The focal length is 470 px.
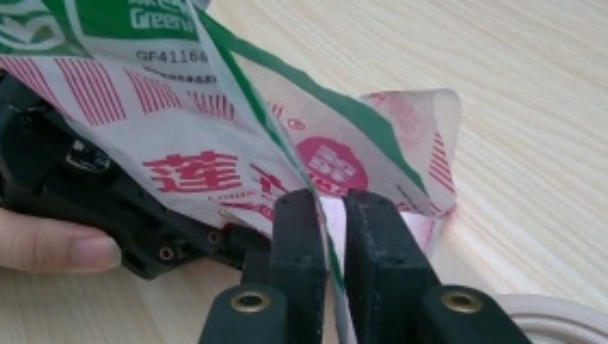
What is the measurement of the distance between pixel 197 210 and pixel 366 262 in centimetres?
9.5

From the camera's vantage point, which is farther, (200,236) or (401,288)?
(200,236)

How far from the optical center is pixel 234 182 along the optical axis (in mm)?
140

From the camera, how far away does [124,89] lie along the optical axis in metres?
0.112

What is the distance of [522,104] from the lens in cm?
30.5

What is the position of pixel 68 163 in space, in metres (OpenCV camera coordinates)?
(-0.084, -0.003, 0.164)

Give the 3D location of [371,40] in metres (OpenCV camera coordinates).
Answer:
(0.049, -0.098, 0.357)

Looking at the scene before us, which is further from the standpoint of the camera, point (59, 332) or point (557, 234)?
point (557, 234)

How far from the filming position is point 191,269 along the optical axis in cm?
23.6

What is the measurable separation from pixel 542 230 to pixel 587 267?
0.087 feet

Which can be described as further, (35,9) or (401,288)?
(35,9)

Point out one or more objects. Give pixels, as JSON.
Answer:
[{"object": "bag", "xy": [189, 102]}]

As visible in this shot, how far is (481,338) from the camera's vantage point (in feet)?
0.205

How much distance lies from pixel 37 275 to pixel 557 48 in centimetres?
36.2

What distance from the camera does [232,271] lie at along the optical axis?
234 mm

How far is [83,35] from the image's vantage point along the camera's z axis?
114 mm

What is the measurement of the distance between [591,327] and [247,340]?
0.099 meters

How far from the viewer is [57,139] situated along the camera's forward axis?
16.4 cm
